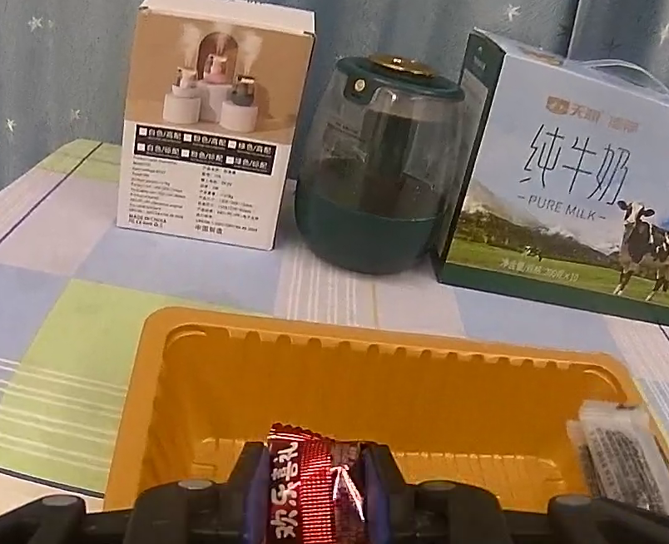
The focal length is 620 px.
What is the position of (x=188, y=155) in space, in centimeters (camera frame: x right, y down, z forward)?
(-11.4, -9.2, 47.4)

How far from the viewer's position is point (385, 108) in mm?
449

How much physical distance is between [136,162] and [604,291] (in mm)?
423

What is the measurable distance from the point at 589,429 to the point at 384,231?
0.993 ft

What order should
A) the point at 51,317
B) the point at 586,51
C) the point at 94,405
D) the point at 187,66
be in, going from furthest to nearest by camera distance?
the point at 586,51, the point at 187,66, the point at 51,317, the point at 94,405

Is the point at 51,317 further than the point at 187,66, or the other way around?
the point at 187,66

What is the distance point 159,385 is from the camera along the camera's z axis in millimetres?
267

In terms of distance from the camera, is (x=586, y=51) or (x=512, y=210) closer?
(x=512, y=210)

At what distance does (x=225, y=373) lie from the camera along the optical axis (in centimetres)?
31.3

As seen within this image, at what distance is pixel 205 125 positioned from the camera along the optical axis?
46.3cm

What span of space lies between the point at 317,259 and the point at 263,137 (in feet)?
0.374

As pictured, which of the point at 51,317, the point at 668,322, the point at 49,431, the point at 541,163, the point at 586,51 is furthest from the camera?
the point at 586,51

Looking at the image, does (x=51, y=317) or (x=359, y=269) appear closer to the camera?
(x=51, y=317)

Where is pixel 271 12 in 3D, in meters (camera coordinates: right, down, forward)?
(-0.049, -0.206, 0.461)

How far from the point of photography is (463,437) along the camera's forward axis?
0.347 metres

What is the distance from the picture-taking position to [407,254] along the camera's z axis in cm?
51.4

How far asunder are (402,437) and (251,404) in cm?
8.8

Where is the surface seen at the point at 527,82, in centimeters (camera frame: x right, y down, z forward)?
(14.9, -14.7, 44.7)

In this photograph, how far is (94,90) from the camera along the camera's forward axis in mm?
676

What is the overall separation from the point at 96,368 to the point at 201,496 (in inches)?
11.18

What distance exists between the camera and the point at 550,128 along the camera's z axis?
46.4cm

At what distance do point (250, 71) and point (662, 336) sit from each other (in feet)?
1.445

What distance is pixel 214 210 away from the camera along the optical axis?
0.498 metres
